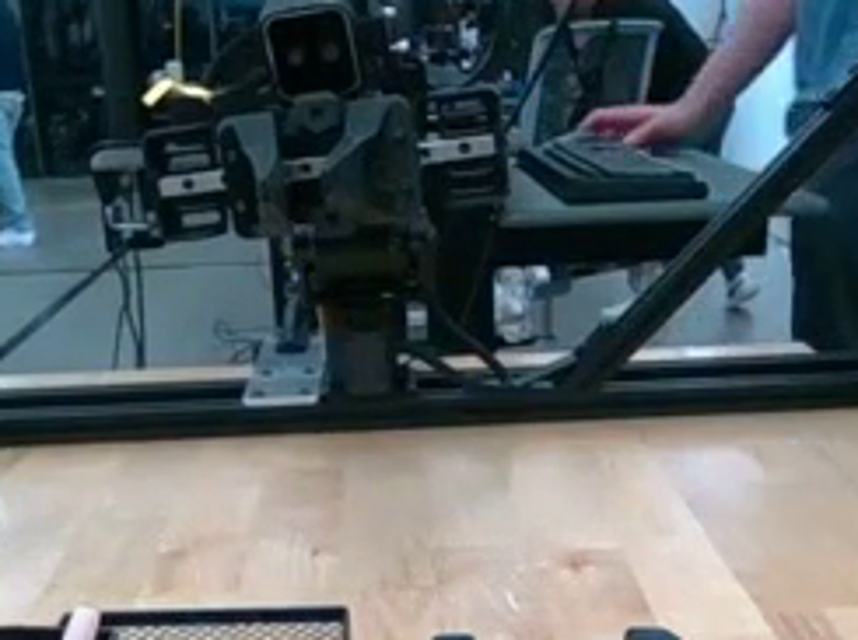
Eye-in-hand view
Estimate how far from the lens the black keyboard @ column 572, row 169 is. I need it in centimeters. Approx. 131.5 cm
